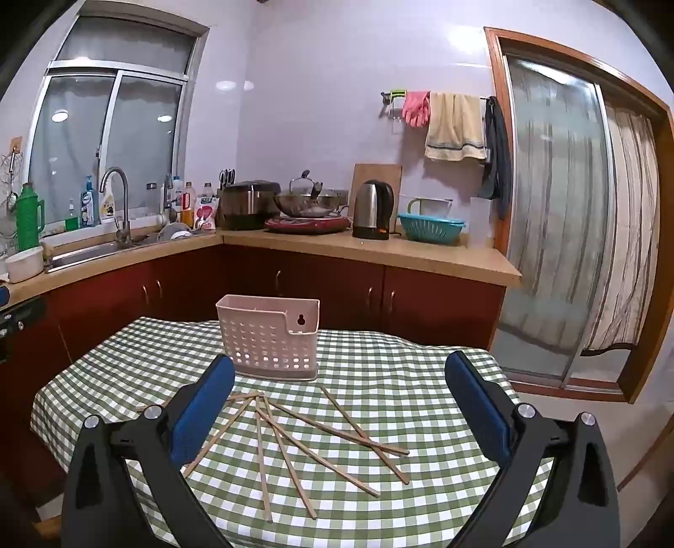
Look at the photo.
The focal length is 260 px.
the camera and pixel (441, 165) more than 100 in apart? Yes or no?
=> no
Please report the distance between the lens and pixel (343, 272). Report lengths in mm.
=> 836
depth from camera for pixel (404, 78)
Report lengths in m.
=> 1.016
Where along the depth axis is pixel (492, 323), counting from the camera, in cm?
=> 66.2
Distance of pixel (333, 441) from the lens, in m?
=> 0.331
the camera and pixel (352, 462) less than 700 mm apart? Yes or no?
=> yes
